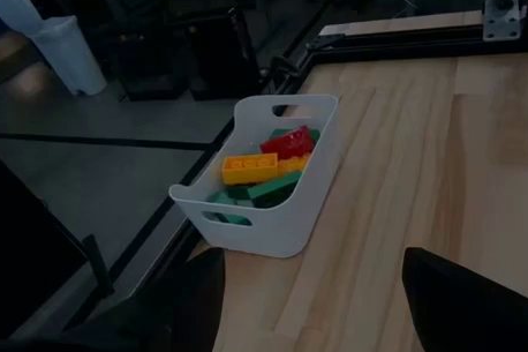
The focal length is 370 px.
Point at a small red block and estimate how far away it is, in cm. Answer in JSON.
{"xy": [289, 145], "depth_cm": 46.4}
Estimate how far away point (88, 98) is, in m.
3.335
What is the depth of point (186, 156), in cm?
224.2
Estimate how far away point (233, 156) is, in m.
0.474
